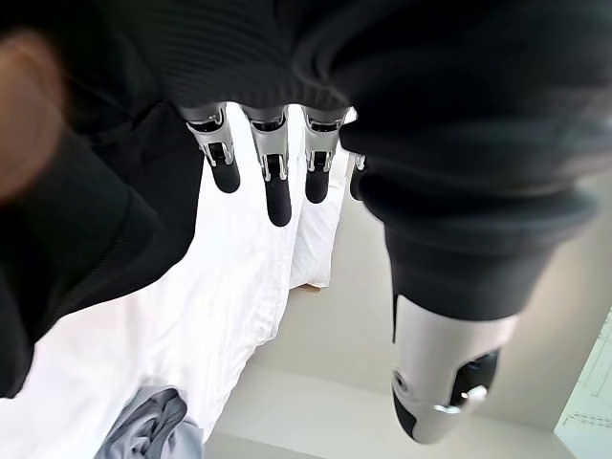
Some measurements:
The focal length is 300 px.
Checking the spot at pixel (119, 414) against the spot at pixel (365, 312), the farther from the camera turns out to be the spot at pixel (365, 312).
Ranking the spot at pixel (352, 401) and the spot at pixel (256, 46) by depth, the farther comes out as the spot at pixel (352, 401).
Of the spot at pixel (348, 33) and the spot at pixel (422, 404), the more distant from the viewpoint is the spot at pixel (422, 404).
The distance from the camera to the spot at pixel (452, 312) is 6.8 centimetres.
